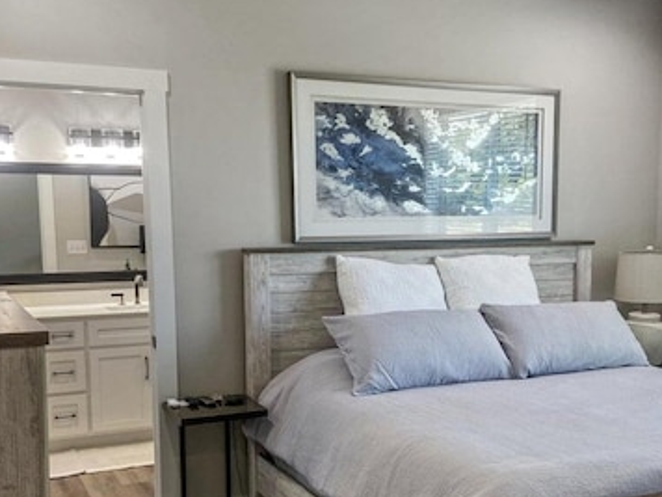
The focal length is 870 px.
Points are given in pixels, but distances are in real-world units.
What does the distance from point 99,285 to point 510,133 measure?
2938 mm

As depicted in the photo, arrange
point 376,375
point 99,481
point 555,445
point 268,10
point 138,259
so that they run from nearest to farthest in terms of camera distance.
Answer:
point 555,445 → point 376,375 → point 268,10 → point 99,481 → point 138,259

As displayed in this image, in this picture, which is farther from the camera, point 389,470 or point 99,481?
point 99,481

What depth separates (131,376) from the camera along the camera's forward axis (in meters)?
5.62

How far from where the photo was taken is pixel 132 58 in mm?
3993

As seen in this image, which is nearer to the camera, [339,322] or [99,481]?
[339,322]

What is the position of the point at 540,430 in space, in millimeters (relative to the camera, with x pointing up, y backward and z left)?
(-625, -2918, -718)

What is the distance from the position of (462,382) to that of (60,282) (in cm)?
317

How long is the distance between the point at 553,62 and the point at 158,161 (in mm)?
2219

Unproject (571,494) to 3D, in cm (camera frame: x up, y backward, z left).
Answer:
(-70, -239, -68)

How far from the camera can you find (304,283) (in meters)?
4.24

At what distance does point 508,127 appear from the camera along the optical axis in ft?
15.4

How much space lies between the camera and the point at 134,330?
5.62 m

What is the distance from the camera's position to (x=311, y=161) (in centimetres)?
429

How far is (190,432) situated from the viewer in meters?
4.16

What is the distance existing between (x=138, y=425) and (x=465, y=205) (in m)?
2.57

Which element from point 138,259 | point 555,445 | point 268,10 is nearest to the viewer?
point 555,445

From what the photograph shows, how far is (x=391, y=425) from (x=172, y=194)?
1.61 meters

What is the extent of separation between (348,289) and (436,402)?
36.5 inches

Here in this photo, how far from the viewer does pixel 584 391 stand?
3552mm

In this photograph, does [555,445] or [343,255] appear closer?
[555,445]

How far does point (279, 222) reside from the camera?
4.26 metres

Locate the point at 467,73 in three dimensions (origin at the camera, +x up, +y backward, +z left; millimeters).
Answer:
(910, -4593, -717)
